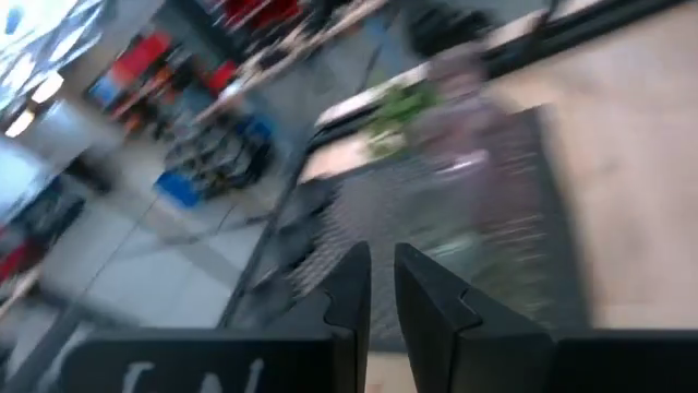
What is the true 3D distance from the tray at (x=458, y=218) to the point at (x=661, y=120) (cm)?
30.0
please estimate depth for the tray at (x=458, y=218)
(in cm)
28.1
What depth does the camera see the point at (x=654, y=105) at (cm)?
40.6
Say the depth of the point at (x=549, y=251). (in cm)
22.2
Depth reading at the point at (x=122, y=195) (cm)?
351.2
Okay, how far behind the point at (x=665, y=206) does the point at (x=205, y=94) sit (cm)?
275.4
